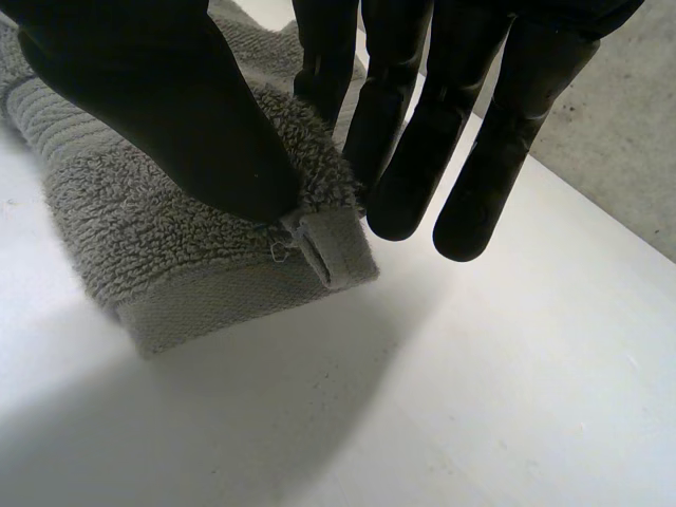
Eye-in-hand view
camera range to the spot at (633, 288): 43.7 centimeters
the spot at (569, 166) or the spot at (651, 292) farther away: The spot at (569, 166)
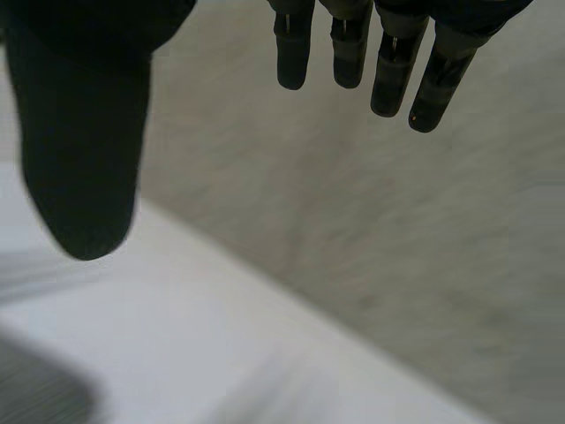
camera range to the spot at (190, 51): 78.9 centimeters
the spot at (462, 132) or the spot at (170, 210) farther away: The spot at (170, 210)
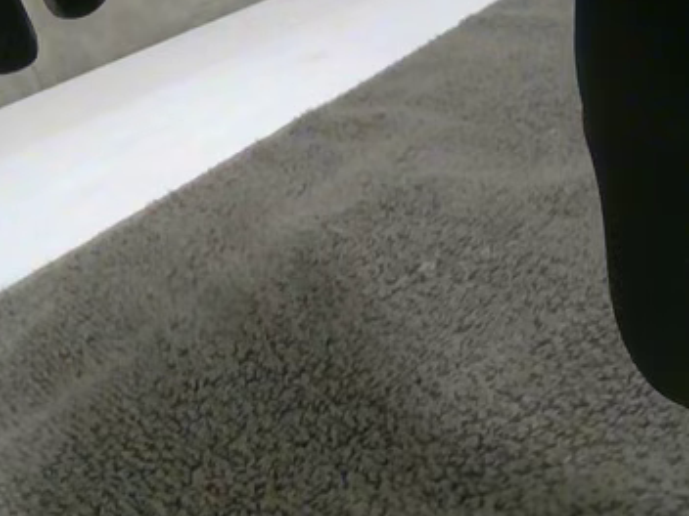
camera range to the spot at (237, 16): 68.8 centimeters
